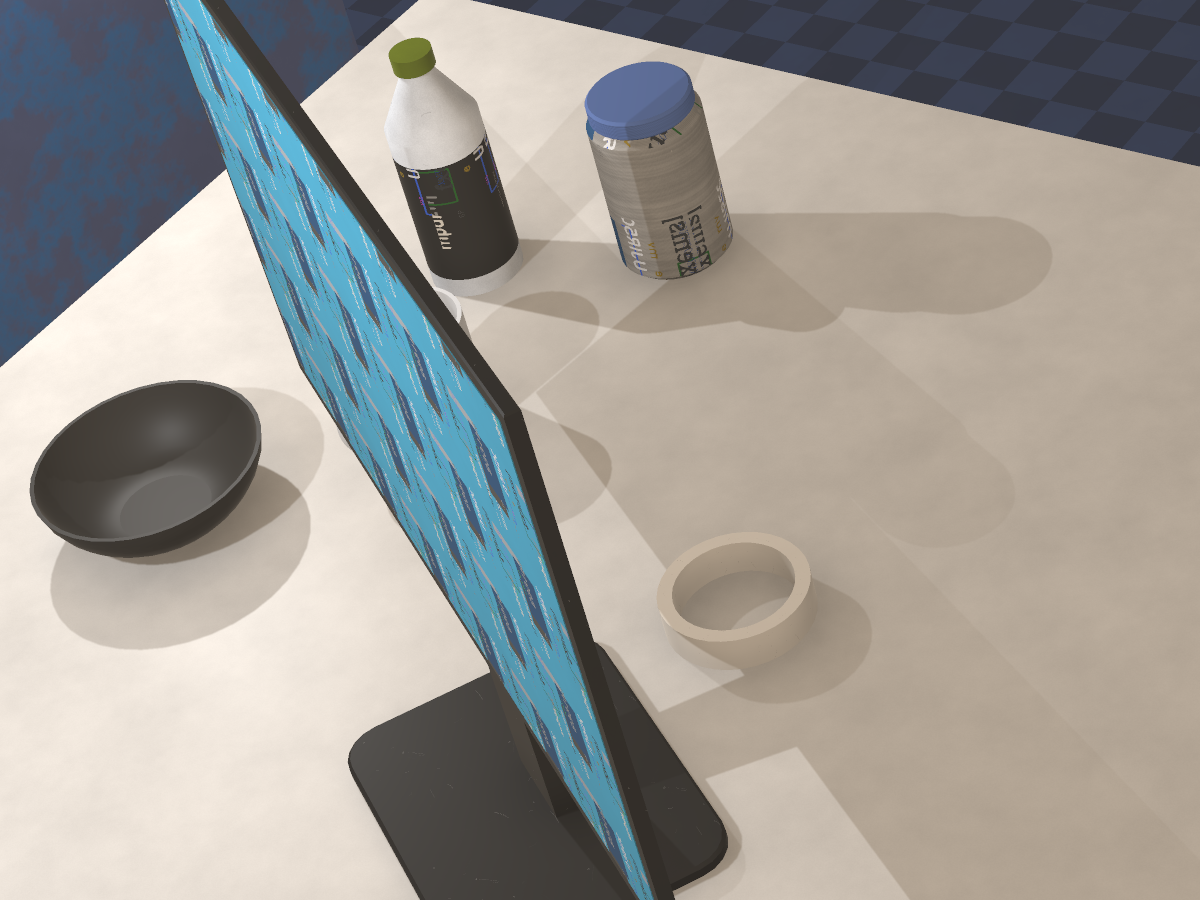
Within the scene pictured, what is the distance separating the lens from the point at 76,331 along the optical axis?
7.462 feet

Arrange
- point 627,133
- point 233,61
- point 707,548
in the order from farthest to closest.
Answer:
point 627,133 > point 707,548 > point 233,61

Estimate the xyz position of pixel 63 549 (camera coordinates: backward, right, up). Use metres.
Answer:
(-2.085, -0.360, -0.067)

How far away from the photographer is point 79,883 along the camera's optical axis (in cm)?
184.3

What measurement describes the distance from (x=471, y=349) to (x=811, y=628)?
0.602m

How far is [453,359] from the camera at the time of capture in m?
1.329

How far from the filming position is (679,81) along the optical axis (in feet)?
6.882

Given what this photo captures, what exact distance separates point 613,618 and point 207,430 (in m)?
0.362

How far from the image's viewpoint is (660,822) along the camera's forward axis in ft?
5.779

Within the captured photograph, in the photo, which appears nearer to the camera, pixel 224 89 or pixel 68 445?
pixel 224 89

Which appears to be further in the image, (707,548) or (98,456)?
(98,456)

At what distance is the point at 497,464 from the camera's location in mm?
1341

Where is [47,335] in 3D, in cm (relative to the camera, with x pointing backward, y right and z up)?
(-227.9, -40.6, 8.4)

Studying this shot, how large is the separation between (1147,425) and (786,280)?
1.002 feet

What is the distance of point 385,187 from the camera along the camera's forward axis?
91.57 inches

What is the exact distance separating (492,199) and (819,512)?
372 millimetres

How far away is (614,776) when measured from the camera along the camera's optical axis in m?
1.424

